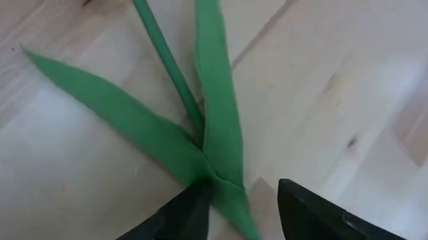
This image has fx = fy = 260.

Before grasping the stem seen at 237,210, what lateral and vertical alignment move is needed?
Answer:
Left: 0.3 cm; down: 0.6 cm
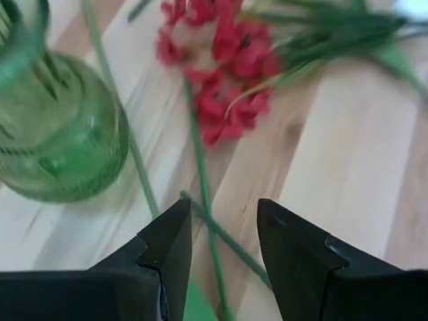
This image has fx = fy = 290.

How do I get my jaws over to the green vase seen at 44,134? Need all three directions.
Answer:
Left: 7.0 cm; up: 2.8 cm; forward: 1.2 cm
